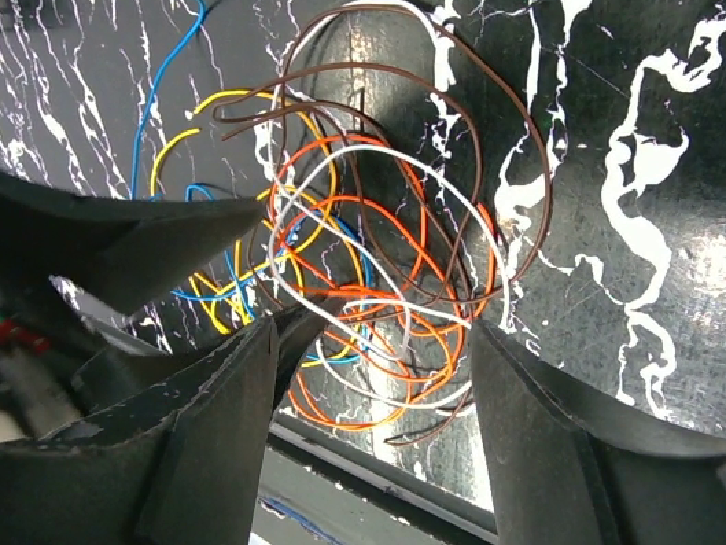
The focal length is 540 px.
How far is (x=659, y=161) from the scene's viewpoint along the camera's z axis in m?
0.168

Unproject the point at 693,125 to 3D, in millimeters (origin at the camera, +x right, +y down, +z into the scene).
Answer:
(101, -45, 159)

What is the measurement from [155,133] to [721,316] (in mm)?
299

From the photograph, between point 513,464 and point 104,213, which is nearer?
point 513,464

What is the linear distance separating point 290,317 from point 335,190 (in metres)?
0.078

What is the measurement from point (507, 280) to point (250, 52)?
0.517ft

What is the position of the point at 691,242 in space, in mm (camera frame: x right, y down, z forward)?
(108, -10, 173)

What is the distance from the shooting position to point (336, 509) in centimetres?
37.6

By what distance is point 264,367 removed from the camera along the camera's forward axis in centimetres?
12.9

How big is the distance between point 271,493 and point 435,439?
192 millimetres

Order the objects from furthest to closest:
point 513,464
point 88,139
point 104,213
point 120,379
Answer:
1. point 88,139
2. point 104,213
3. point 120,379
4. point 513,464

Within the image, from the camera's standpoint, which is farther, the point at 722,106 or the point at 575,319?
the point at 575,319

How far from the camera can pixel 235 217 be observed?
234mm

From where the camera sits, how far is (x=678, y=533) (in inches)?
2.03

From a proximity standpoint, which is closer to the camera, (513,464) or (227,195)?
(513,464)

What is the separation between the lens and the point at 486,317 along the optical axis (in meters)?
0.234

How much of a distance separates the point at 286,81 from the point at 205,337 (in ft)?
0.687

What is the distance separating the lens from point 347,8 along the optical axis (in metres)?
0.210

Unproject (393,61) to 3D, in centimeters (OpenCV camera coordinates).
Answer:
(1.2, -8.3, 20.9)

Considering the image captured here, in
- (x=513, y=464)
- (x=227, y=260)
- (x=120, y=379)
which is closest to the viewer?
(x=513, y=464)

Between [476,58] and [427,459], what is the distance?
212mm

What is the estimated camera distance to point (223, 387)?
9.6cm

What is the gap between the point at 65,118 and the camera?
374 millimetres
